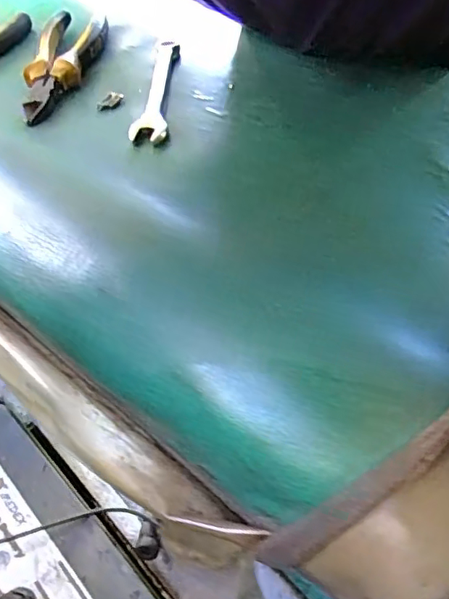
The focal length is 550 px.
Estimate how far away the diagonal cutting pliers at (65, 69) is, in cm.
45.5
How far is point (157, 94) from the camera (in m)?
0.414
